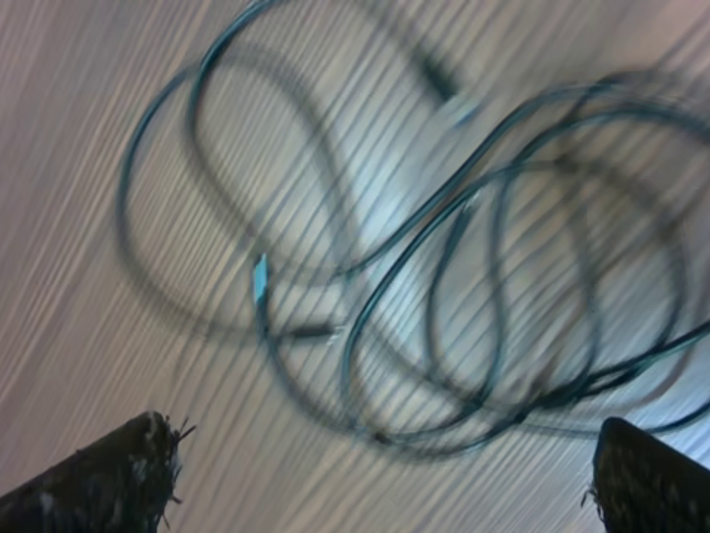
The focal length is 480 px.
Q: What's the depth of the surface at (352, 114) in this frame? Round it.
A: 27 cm
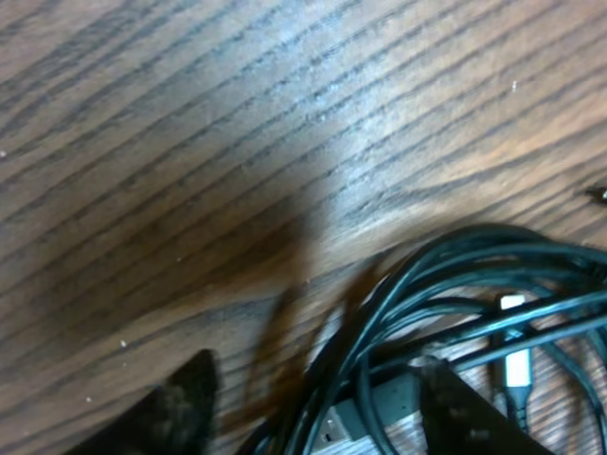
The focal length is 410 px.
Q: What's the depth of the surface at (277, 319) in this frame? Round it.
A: 12 cm
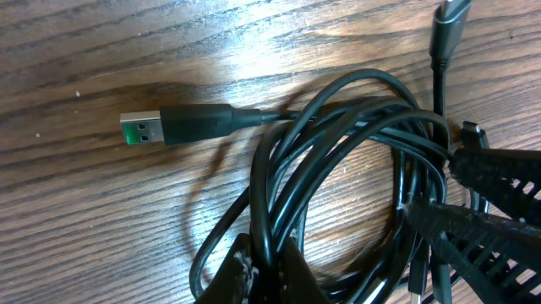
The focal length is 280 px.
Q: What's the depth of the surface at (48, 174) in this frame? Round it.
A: 10 cm
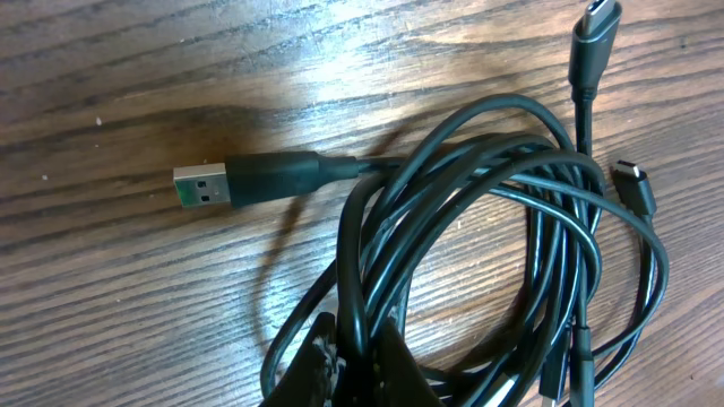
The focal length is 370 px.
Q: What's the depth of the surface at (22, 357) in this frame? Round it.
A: 10 cm
